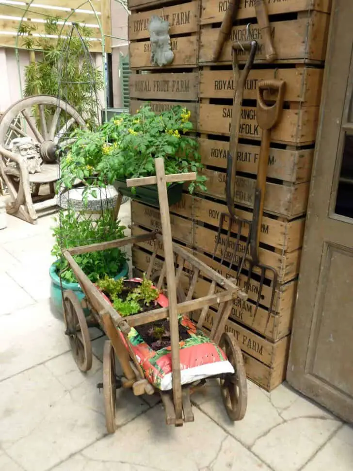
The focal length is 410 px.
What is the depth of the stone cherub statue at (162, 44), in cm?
255.9
